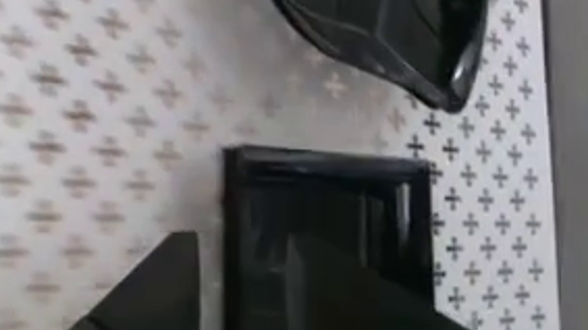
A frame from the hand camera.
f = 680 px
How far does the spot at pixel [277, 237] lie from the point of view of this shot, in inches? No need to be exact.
7
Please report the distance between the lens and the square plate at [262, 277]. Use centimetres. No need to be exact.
17
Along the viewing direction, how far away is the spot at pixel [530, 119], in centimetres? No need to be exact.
26
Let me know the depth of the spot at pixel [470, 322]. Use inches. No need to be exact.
9
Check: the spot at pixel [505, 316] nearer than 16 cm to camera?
Nope.
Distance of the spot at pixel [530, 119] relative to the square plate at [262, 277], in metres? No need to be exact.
0.13
